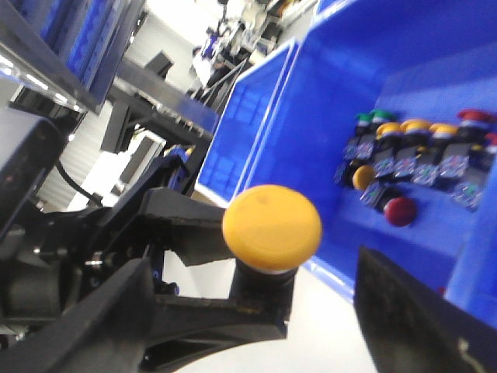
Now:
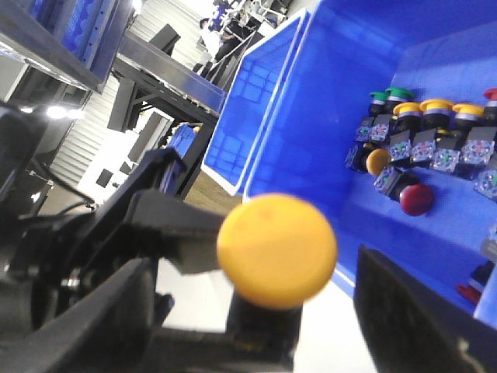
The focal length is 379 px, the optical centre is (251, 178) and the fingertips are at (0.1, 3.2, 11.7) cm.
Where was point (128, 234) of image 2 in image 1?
[142, 224]
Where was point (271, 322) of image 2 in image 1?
[267, 295]
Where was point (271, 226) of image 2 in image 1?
[267, 208]
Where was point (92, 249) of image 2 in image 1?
[110, 236]
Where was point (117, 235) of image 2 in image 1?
[132, 225]
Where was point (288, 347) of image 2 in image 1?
[282, 314]
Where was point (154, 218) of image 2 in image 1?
[165, 211]
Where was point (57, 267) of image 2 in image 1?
[82, 250]
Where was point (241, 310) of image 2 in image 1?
[241, 283]
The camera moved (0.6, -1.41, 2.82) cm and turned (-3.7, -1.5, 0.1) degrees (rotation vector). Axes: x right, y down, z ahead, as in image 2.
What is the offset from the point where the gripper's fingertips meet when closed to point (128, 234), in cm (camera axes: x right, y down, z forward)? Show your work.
Same point in image 1: (142, 224)
Lens distortion: small
With the camera's turn undone = (142, 224) rotated by (3.7, 1.5, -0.1) degrees = (153, 199)
Disparity in y = 199 - 234 = -35 px
Pixels from centre = 199 - 178 = 21 px
Depth = (focal length × move down - pixels from centre × move ahead) / disparity = (379 × (-1.41) - 21 × 2.82) / (-35) = (-534.39 - 59.22) / (-35) = -593.61 / (-35) = 17.0 cm
Right of the camera = (x - centre x) × depth / focal length = (128 - 251) × 17.0 / 379 = -5.5 cm
Down from the camera = (y - centre y) × depth / focal length = (234 - 178) × 17.0 / 379 = 2.5 cm
Offset = (right, down, depth) - fingertips = (-5.5, 2.5, 17.0) - (0.1, 3.2, 11.7) = (-5.6, -0.7, 5.3) cm
Would closing now pinch that exact spot? no
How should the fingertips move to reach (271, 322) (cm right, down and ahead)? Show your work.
Same point in image 1: (267, 295)
Lens distortion: small
With the camera's turn undone = (267, 295) rotated by (3.7, 1.5, -0.1) degrees = (277, 269)
Disparity in y = 269 - 322 = -53 px
Pixels from centre = 269 - 178 = 91 px
Depth = (focal length × move down - pixels from centre × move ahead) / disparity = (379 × (-1.41) - 91 × 2.82) / (-53) = (-534.39 - 256.62) / (-53) = -791.01 / (-53) = 14.9 cm
Right of the camera = (x - centre x) × depth / focal length = (271 - 251) × 14.9 / 379 = 0.8 cm
Down from the camera = (y - centre y) × depth / focal length = (322 - 178) × 14.9 / 379 = 5.7 cm
Offset = (right, down, depth) - fingertips = (0.8, 5.7, 14.9) - (0.1, 3.2, 11.7) = (0.7, 2.5, 3.2) cm
Would closing now pinch that exact spot? no
